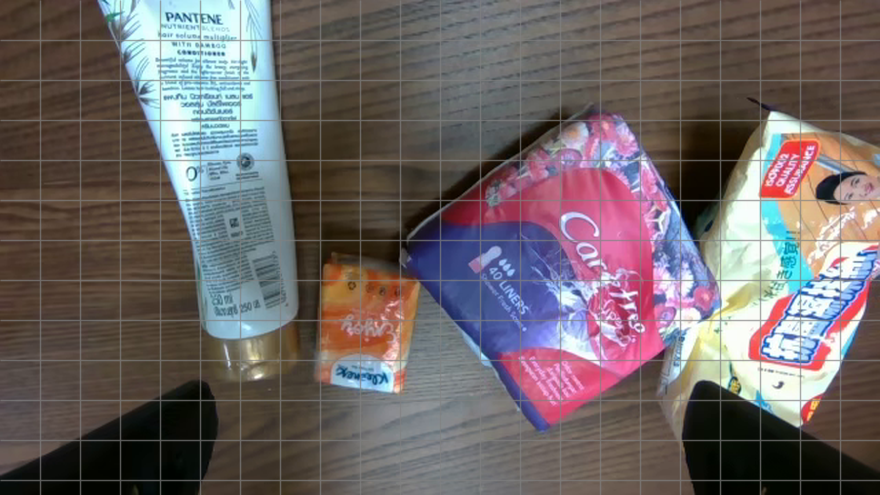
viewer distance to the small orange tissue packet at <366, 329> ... 24.5 centimetres
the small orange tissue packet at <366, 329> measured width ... 5.2 centimetres
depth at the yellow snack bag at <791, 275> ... 21.7 centimetres
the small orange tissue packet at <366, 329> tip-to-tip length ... 7.6 centimetres
